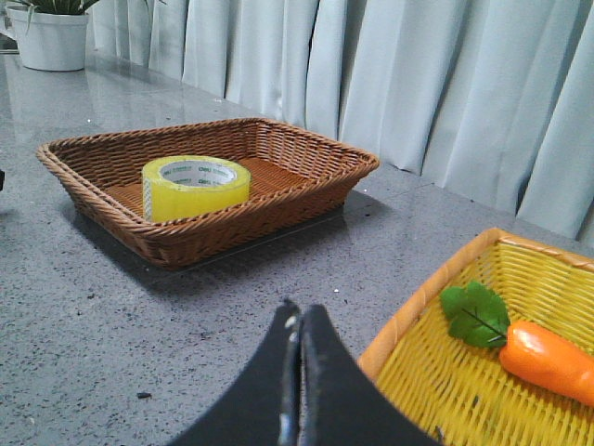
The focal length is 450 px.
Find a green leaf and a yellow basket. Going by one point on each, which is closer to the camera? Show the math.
Green leaf: at (476, 314), depth ~ 34.7 cm
Yellow basket: at (419, 316), depth ~ 30.6 cm
Comparison: 30.6 < 34.7
Answer: yellow basket
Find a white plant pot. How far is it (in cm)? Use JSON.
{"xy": [52, 36], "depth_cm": 106.4}
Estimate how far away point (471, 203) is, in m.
0.66
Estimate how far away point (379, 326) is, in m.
0.39
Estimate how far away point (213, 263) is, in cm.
43.8
